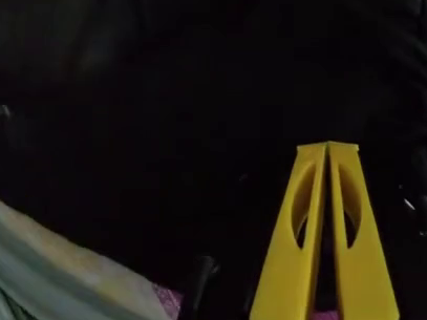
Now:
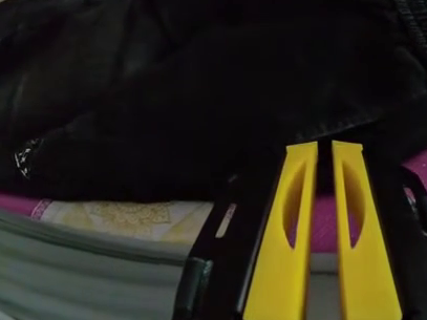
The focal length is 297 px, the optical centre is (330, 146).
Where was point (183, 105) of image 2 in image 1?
[131, 146]
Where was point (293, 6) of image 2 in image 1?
[309, 39]
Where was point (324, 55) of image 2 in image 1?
[325, 128]
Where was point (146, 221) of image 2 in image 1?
[77, 262]
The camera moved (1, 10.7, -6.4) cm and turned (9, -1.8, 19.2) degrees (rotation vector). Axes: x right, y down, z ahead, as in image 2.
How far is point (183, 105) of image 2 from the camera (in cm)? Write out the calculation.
Same point in image 1: (131, 146)
Lens distortion: too large to triangulate
Depth by eye: about 23.8 cm
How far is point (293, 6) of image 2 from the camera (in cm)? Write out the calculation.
Same point in image 1: (309, 39)
Lens distortion: too large to triangulate
Depth by eye: about 28.6 cm
